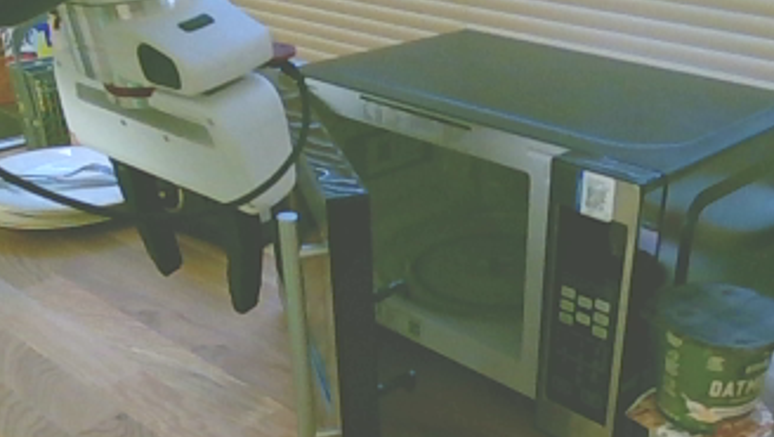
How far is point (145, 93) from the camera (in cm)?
56.0
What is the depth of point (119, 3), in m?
0.516
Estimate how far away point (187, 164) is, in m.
0.582
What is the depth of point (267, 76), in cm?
54.8
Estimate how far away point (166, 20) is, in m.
0.527
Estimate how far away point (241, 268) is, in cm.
62.8
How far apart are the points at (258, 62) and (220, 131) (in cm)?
4.6
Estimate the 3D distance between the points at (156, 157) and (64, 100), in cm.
9.6
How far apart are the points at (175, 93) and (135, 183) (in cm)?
13.6
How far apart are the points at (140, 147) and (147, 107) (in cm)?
3.5
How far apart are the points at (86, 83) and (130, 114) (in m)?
0.047
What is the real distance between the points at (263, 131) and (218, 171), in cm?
4.3
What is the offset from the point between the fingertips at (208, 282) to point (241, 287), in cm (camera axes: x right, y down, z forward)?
3.4, 0.6, -4.4
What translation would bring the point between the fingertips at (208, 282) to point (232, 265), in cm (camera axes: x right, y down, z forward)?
3.0, -0.7, -5.5
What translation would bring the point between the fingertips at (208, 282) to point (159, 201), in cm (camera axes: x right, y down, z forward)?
-3.3, -5.7, -1.1
